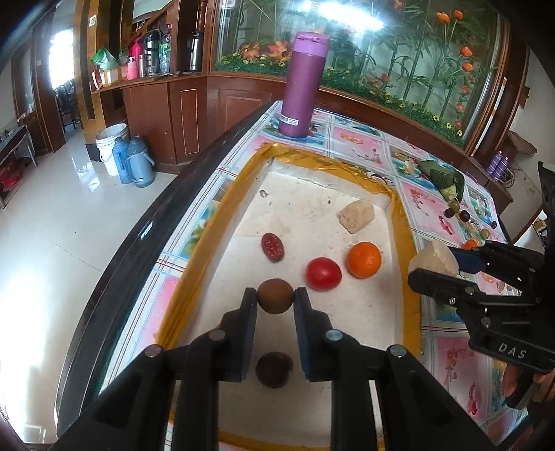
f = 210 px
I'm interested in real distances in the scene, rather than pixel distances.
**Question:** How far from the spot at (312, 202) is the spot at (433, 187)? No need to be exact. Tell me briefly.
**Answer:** Roughly 349 millimetres in a straight line.

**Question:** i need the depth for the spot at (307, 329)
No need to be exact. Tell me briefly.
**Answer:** Around 83 millimetres.

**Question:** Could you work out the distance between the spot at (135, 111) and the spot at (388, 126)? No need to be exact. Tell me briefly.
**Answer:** Roughly 1633 millimetres in a straight line.

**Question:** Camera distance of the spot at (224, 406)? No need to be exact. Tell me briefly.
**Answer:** 116 millimetres, roughly.

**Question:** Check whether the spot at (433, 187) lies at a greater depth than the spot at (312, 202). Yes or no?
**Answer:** yes

